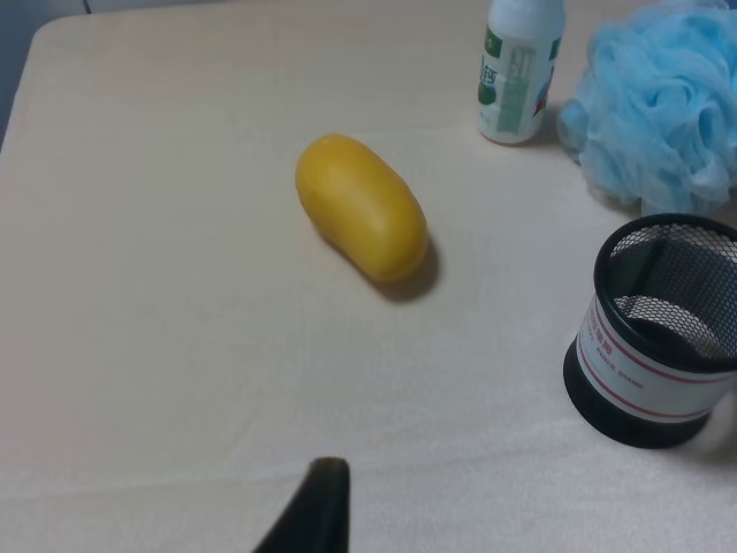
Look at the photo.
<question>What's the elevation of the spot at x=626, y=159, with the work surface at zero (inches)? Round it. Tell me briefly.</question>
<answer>Relative to the work surface, the height of the spot at x=626, y=159 is 2 inches.</answer>
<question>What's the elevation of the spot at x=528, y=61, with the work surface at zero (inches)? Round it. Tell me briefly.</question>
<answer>Measured up from the work surface, the spot at x=528, y=61 is at 3 inches.</answer>
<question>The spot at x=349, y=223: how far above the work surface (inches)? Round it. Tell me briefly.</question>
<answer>Measured up from the work surface, the spot at x=349, y=223 is at 2 inches.</answer>
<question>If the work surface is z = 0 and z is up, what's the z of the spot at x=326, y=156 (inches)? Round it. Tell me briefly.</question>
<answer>Relative to the work surface, the height of the spot at x=326, y=156 is 2 inches.</answer>
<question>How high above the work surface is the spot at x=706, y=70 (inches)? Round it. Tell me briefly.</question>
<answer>The spot at x=706, y=70 is 4 inches above the work surface.</answer>
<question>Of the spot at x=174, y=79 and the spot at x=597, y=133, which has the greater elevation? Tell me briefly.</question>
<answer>The one that's higher is the spot at x=597, y=133.</answer>
